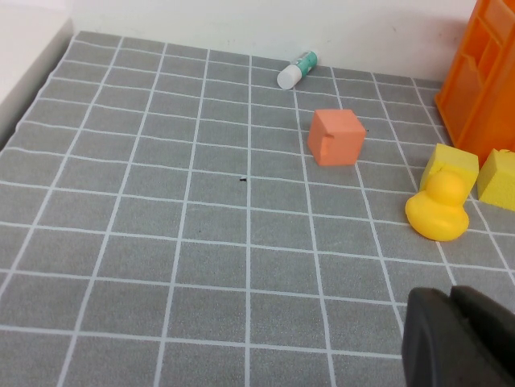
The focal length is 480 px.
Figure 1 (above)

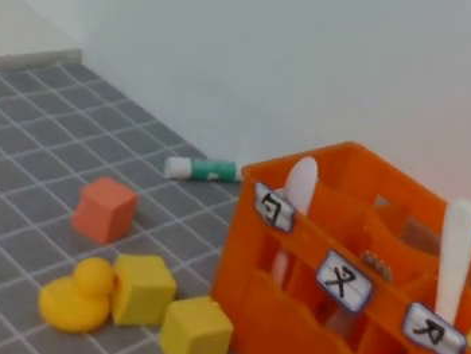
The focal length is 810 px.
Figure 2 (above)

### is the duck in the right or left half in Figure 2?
left

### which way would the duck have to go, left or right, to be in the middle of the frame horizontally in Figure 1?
left

